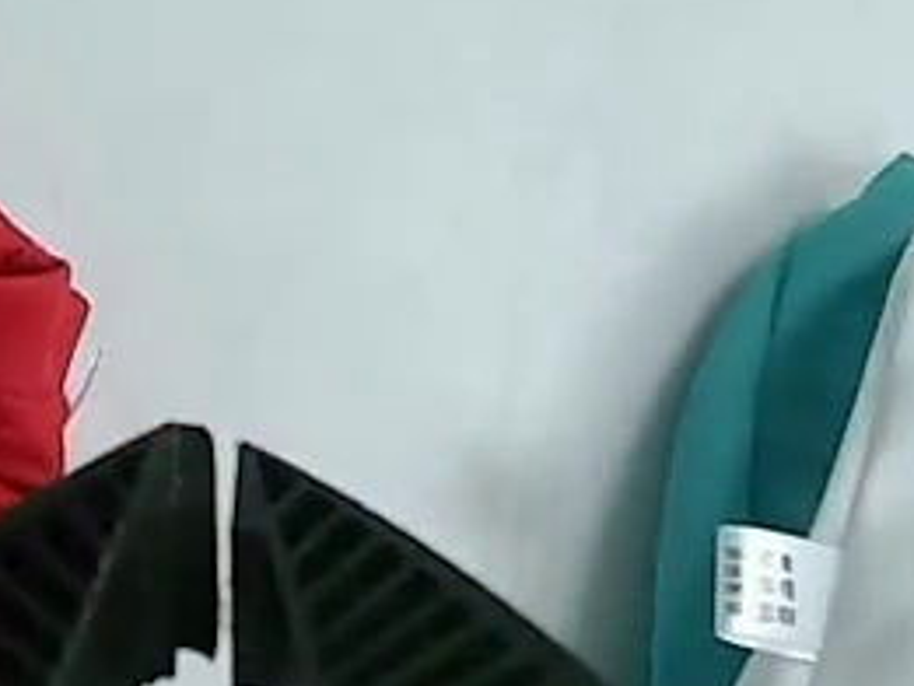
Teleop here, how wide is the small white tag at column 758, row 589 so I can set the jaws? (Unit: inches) 0.6 inches
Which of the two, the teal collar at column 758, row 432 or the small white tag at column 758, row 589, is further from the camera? The teal collar
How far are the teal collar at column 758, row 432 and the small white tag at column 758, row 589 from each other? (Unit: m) 0.044 meters
